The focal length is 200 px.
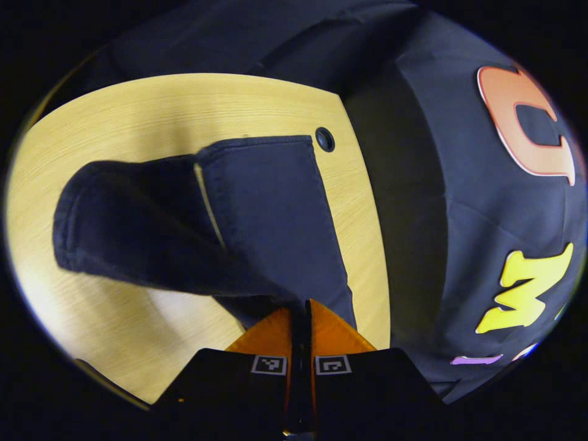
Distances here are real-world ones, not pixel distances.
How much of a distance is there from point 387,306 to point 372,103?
2.203 ft

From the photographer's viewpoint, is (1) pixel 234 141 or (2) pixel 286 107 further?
(2) pixel 286 107

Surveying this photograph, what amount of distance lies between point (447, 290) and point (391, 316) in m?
0.291

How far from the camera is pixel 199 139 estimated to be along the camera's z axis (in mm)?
173

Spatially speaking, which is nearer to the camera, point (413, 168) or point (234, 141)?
point (234, 141)

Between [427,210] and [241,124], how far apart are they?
0.395 meters

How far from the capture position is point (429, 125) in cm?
26.9

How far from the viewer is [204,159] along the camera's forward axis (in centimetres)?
17.4

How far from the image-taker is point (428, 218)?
0.357 metres

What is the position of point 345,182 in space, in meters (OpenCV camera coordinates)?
(0.100, -0.085, 0.369)

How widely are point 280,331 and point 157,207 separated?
0.487ft

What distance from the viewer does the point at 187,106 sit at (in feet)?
0.520

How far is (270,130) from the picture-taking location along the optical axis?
243 mm

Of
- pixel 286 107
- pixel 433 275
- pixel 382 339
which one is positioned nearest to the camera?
pixel 286 107

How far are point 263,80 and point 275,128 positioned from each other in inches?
4.34

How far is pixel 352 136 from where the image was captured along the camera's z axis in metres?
0.412

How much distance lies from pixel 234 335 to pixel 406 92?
53.3 cm

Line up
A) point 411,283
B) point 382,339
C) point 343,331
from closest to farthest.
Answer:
point 343,331
point 411,283
point 382,339

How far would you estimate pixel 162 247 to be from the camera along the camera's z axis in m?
0.140

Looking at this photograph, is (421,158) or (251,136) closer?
(251,136)

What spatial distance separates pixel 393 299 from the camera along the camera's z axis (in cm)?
53.7

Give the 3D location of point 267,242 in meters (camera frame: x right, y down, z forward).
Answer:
(-0.030, 0.028, 0.222)

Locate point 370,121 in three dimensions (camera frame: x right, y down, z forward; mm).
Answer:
(170, -256, 367)
